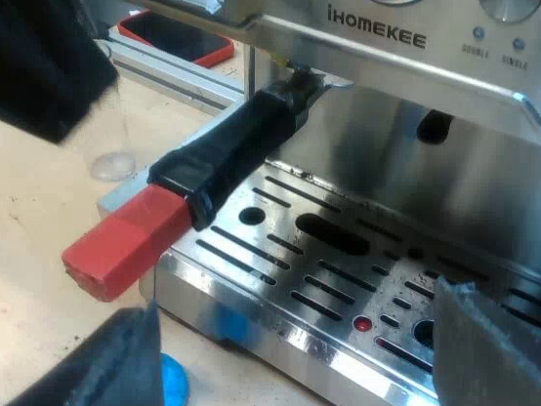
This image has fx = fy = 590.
The drip tray at pixel (286, 258) — depth? A rough figure will do. Reply in plain English. -> It's about 15 inches away.
Which sits in front relative to the camera, the blue tamper at pixel (171, 385) or the handle at pixel (232, 155)? Reply in plain English. -> The handle, it seems.
In this image, is the point at (353, 51) over 20 inches away from the camera? Yes or no? -> no
Is the point at (426, 41) less than 4 inches away from where the picture was taken? Yes or no? -> no
